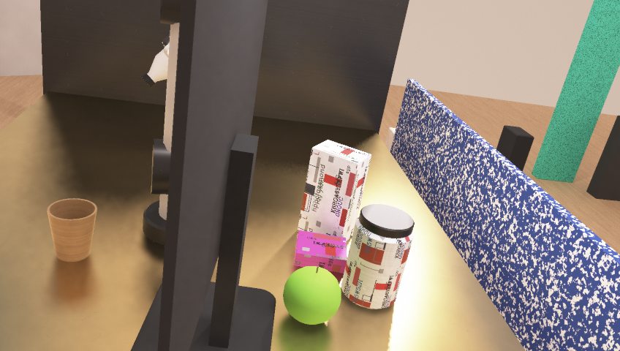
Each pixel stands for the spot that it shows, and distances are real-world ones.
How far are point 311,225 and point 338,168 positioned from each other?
0.130 metres

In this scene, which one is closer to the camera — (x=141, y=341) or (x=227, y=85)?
(x=227, y=85)

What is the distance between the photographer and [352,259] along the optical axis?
813 millimetres

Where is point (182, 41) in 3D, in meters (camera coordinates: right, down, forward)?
(-0.069, -0.073, 0.291)

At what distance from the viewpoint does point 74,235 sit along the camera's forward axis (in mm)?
783

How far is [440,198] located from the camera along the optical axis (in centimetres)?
130.5

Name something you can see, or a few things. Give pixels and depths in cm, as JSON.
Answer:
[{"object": "jar", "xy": [377, 256], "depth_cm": 78.0}, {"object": "cup", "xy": [72, 231], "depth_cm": 77.8}, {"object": "box", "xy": [321, 251], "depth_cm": 90.3}]

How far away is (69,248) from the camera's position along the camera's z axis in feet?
2.601

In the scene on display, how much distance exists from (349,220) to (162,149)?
0.354 m

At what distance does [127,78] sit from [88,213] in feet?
2.524

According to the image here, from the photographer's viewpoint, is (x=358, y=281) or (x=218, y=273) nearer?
(x=218, y=273)

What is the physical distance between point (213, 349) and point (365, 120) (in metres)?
1.080

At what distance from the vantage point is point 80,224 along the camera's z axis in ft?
2.556

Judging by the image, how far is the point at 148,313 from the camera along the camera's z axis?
0.718m

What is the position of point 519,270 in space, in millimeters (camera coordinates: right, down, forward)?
(372, 168, 949)

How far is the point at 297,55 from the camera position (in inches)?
60.31

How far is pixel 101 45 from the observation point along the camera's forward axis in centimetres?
145.7

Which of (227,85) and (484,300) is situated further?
(484,300)
